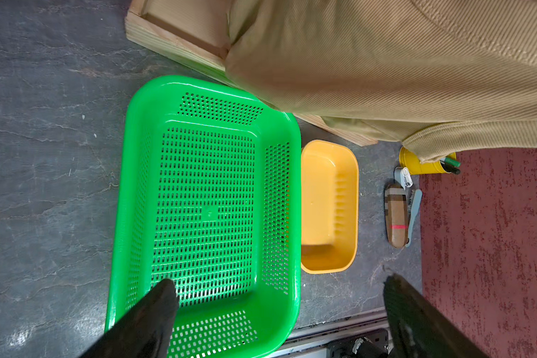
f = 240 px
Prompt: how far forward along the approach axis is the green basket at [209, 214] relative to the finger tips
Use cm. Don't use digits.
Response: Twenty-seven centimetres.

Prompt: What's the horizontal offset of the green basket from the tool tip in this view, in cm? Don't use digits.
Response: Thirteen centimetres left.

